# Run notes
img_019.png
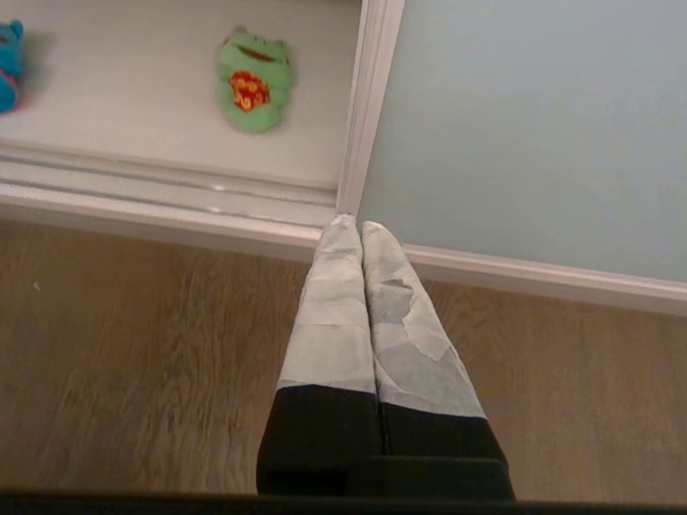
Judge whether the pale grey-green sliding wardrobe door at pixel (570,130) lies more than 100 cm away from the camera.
no
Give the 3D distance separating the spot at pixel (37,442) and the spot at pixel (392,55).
Around 66.0 cm, point to point.
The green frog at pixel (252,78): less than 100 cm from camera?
yes
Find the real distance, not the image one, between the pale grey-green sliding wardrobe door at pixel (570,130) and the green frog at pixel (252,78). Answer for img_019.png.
46.9 cm or so.
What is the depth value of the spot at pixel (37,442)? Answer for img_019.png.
It's roughly 60.3 cm from the lens.
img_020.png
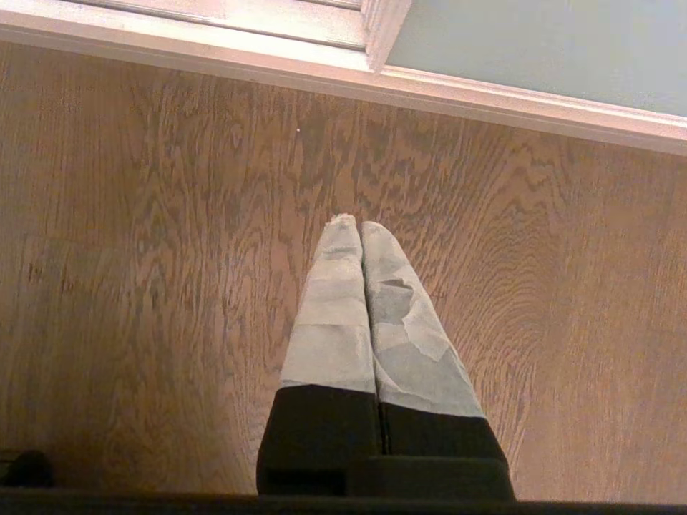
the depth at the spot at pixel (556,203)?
The spot at pixel (556,203) sits about 58.2 cm away.
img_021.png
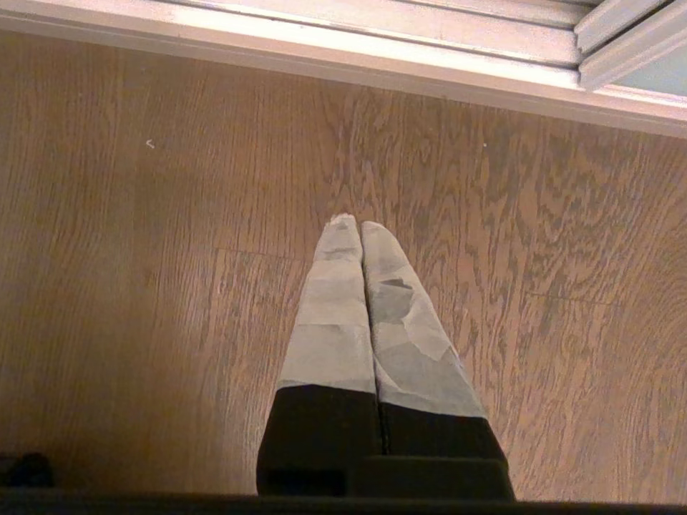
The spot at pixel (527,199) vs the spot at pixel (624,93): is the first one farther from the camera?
yes
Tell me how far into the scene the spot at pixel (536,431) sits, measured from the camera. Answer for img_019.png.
Roughly 68.5 cm from the viewpoint.
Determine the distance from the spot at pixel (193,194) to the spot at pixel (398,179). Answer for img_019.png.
Close to 33.6 cm.
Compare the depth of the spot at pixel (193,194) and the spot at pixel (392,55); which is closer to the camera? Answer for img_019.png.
Should be the spot at pixel (392,55).
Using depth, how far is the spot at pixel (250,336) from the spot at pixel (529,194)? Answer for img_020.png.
38.2 cm
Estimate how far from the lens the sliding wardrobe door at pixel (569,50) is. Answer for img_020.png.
About 38.3 cm from the camera.
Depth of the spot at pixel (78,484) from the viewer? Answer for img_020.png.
54.1 cm or so.
